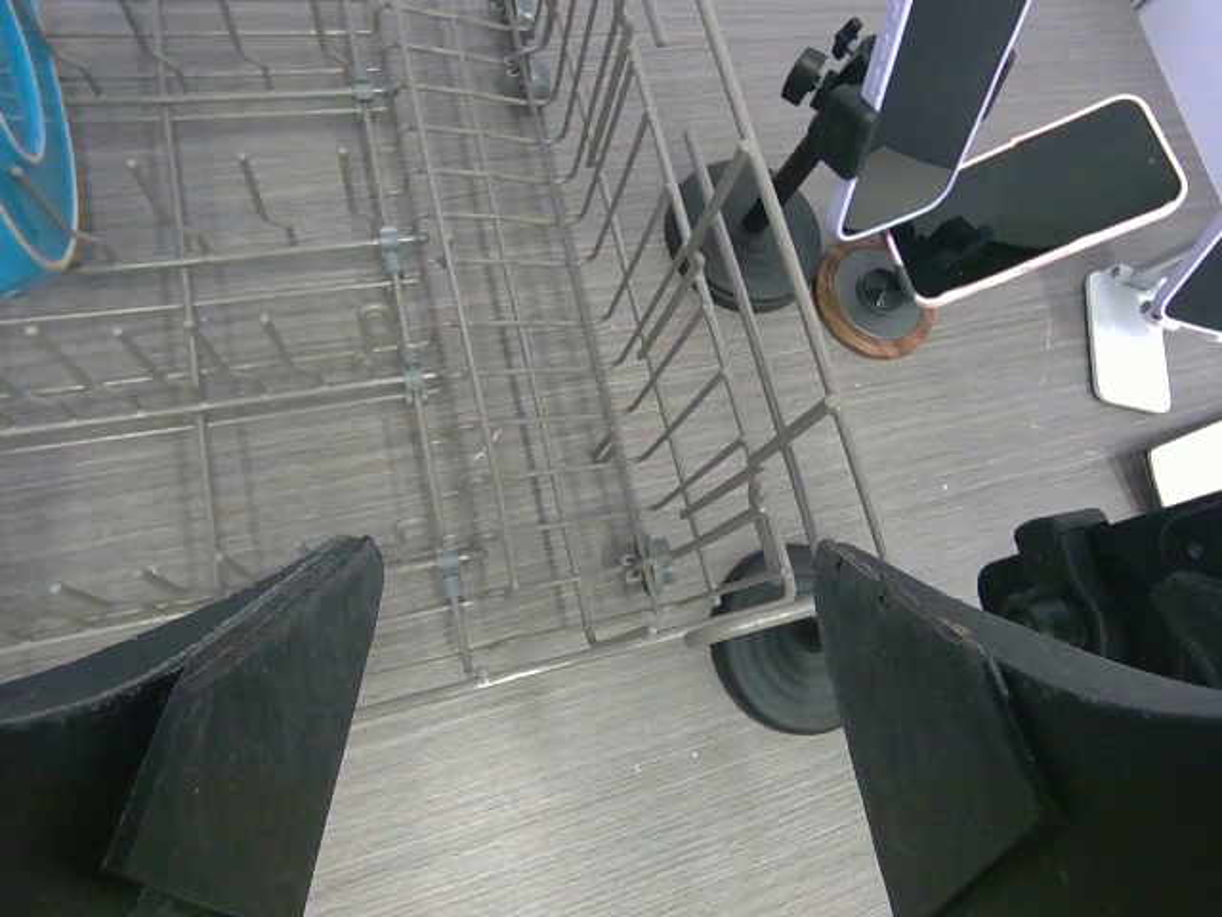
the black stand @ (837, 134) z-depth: 332 millimeters
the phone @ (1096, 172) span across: 73 millimeters
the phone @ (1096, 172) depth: 418 millimeters
